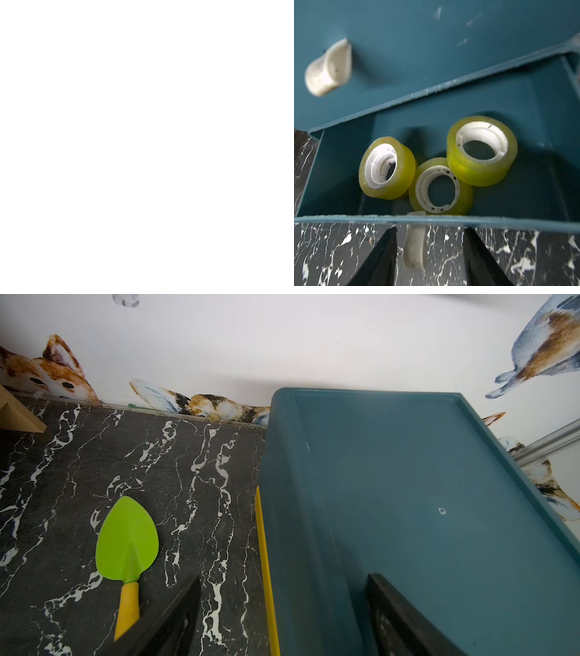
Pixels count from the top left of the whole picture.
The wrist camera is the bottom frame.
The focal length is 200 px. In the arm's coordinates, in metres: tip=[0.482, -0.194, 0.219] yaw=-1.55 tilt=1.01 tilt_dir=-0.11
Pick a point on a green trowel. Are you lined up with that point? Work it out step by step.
Green trowel: at (127, 542)
Where the gripper would land if lowered straight down: (253, 593)
Offset right in the picture ≈ -0.170 m
Offset up in the picture ≈ 0.055 m
Picture right, in the arm's axes = (cos(yaw), sin(yaw)) = (cos(-1.55), sin(-1.55)) = (0.021, -1.000)
Picture up, in the arm's axes = (-sin(yaw), cos(yaw)) = (1.000, 0.021)
Move = offset right * picture right + offset up * picture up = -0.170 * (0.021, -1.000) + 0.055 * (1.000, 0.021) = (0.051, 0.171) m
Target = tip + move = (0.482, -0.194) + (0.051, 0.171) = (0.533, -0.023) m
Distance to move = sqrt(0.051^2 + 0.171^2) = 0.178 m
Lined up (within 0.02 m)? 0.178 >= 0.02, so no
